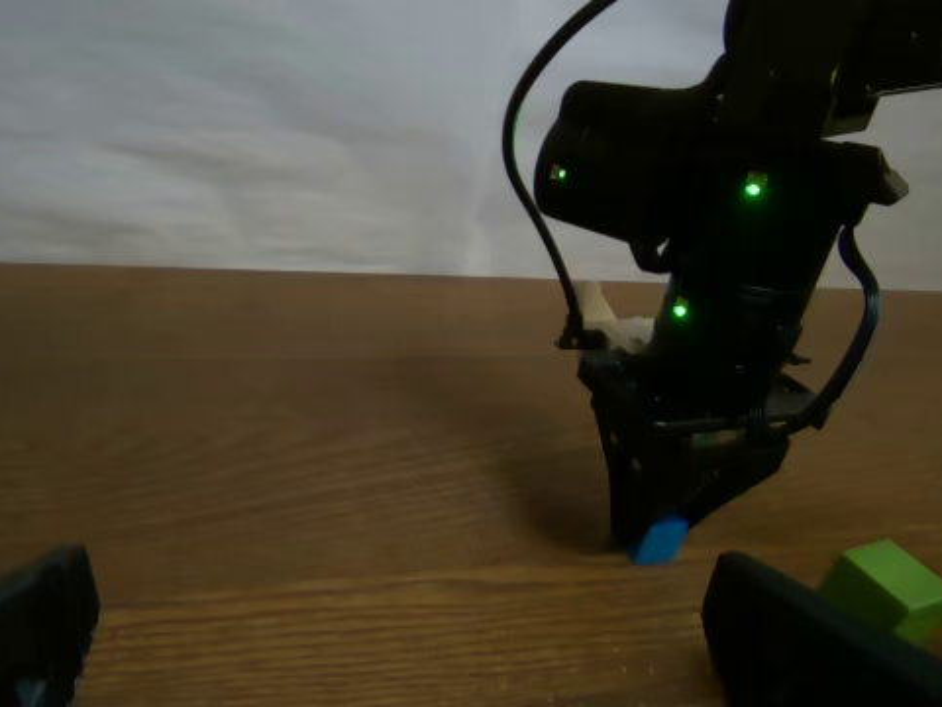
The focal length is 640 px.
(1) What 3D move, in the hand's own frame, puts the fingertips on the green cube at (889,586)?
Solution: 0.193 meters to the right, 0.117 meters down and 0.117 meters forward.
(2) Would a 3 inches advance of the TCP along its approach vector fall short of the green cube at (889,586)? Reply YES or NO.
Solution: YES.
